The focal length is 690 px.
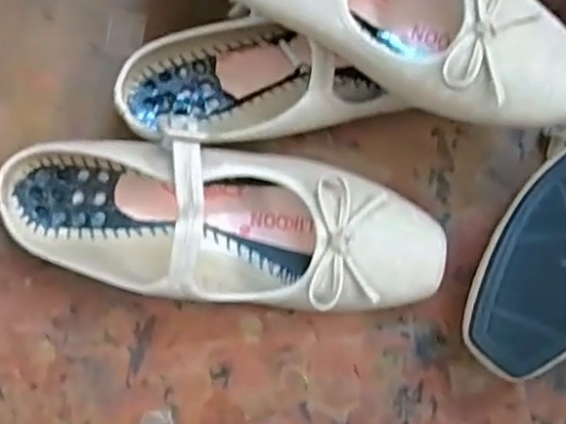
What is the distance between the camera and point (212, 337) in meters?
0.414

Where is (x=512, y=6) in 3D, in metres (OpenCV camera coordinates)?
(0.119, -0.107, 0.355)

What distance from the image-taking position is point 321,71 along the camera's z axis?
37.1 centimetres

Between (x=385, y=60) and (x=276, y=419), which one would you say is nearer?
(x=385, y=60)

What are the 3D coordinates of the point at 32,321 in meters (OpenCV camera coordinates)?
(-0.144, 0.063, 0.406)

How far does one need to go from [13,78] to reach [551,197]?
1.056 feet

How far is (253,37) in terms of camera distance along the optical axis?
42.4 cm

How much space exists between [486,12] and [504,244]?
0.128 metres

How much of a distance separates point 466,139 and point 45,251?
26.2 cm

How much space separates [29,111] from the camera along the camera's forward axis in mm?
417

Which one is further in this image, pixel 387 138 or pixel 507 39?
pixel 387 138

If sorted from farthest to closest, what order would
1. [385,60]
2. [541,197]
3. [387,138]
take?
[387,138], [541,197], [385,60]

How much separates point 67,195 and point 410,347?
0.732 feet

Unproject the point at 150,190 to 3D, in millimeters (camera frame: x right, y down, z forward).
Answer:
(-78, -12, 410)

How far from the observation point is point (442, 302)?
1.425 feet

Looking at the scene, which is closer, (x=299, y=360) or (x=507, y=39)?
(x=507, y=39)

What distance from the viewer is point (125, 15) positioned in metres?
0.430

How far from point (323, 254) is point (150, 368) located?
0.126 meters

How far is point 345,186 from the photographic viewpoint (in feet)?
1.257

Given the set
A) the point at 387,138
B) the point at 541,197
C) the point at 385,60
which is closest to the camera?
the point at 385,60

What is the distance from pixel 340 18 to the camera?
0.339 metres

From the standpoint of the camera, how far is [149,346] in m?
0.411

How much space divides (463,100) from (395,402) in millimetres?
189
